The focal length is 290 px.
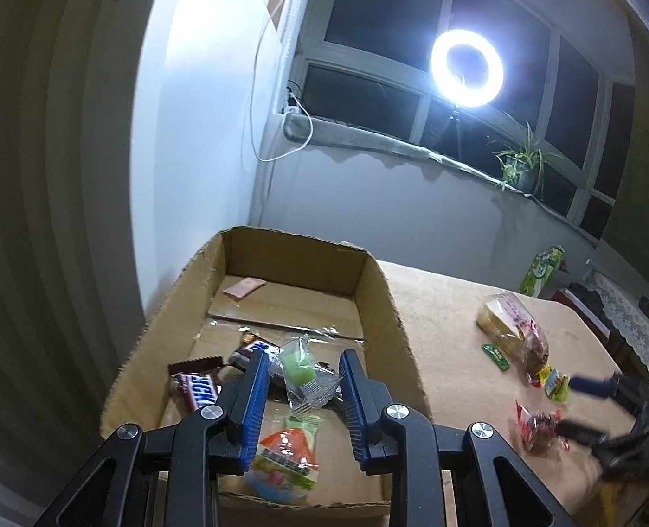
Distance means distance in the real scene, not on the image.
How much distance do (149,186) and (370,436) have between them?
19.2cm

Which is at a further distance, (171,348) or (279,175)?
(279,175)

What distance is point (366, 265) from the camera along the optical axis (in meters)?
0.319

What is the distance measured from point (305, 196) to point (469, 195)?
53.6 cm

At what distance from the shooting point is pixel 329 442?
17.1 centimetres

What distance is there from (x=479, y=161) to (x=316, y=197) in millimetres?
629

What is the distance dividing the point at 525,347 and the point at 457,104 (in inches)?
32.82

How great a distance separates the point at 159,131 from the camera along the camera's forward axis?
0.163m

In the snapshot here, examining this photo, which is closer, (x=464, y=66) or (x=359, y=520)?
(x=359, y=520)

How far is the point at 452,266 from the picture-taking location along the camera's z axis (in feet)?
3.148

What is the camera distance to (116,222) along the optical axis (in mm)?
145

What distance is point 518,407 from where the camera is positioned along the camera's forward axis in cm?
22.6

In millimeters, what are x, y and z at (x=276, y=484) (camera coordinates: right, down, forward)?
(-25, 123, 122)

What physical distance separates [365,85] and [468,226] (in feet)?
3.257

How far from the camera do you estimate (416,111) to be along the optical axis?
4.633 ft

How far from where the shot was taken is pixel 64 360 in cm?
20.1

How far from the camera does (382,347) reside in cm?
22.8

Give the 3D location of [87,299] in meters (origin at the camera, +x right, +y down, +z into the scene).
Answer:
(-0.195, 0.026, 0.174)

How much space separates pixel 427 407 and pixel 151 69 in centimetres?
25.8

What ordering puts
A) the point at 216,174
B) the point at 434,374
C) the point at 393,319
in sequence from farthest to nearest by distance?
the point at 216,174
the point at 434,374
the point at 393,319

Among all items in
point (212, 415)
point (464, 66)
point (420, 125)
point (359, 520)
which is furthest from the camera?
point (420, 125)

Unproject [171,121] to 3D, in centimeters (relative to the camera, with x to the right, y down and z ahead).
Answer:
(-11.6, -11.4, 18.0)

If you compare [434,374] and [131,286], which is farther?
[434,374]
